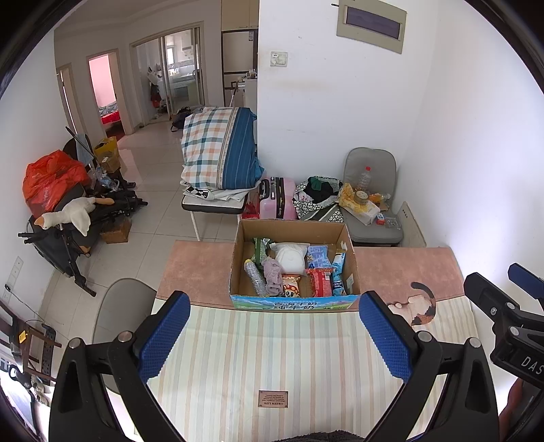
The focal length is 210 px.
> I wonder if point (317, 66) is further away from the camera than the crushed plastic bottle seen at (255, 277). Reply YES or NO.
YES
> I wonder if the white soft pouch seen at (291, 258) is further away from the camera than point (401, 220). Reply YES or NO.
NO
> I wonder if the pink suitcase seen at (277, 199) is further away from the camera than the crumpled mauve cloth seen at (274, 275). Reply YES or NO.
YES
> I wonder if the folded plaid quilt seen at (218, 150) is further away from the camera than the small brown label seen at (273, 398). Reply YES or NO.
YES
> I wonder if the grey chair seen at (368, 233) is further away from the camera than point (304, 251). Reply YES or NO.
YES
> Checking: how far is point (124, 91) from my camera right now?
273.5 centimetres
